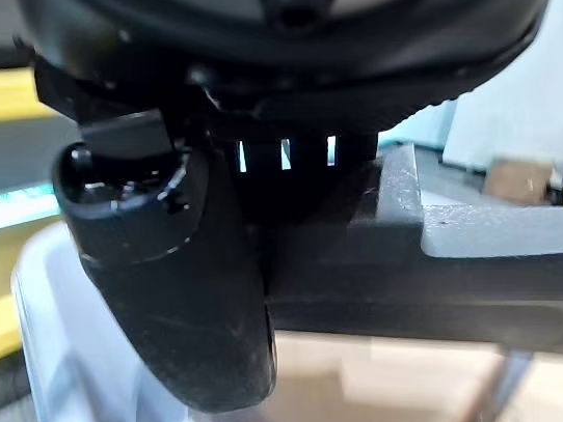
Is the spot at pixel (376, 278) farther from the camera than the spot at pixel (157, 209), or is it the other way around?
spot at pixel (376, 278)
Could you estimate how far the spot at pixel (520, 276) is from the camera, in cm? Leave out the unit.
7.9
Depth estimate for the spot at pixel (239, 23), please. I need it in cm. Leave out the unit.
4.9
Depth reading at the spot at pixel (124, 274), in cm? Leave out the unit.
6.8
If I'm looking through this camera, how far away is the spot at pixel (239, 288), in cm? Leave out the unit.
7.7
In this picture, how far from the camera is the spot at pixel (91, 198), in cm? Leave out the unit.
6.2
